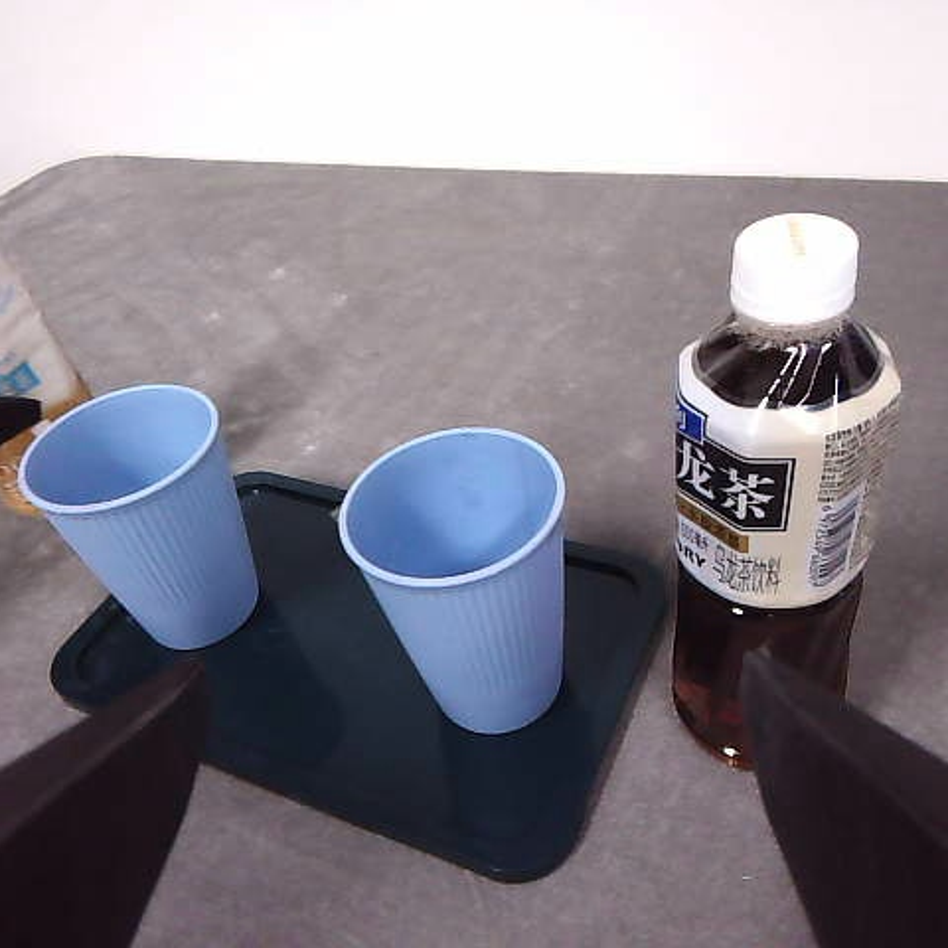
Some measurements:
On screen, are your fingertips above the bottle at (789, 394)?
No.

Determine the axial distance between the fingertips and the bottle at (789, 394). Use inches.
4.7 in in the pointing direction.

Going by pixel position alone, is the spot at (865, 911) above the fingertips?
No.

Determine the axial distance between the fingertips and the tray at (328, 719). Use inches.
8.5 in in the pointing direction.

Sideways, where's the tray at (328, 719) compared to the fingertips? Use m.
Something like 0.063 m to the left.

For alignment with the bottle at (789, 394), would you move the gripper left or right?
The bottle at (789, 394)? right.

